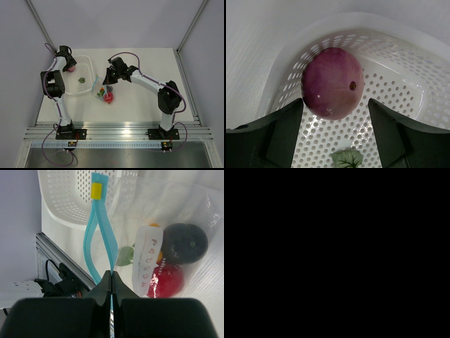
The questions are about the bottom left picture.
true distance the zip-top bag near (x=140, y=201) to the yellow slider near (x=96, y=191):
16.2 cm.
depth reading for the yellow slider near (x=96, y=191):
12.5 cm.
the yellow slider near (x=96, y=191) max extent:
1.4 cm.
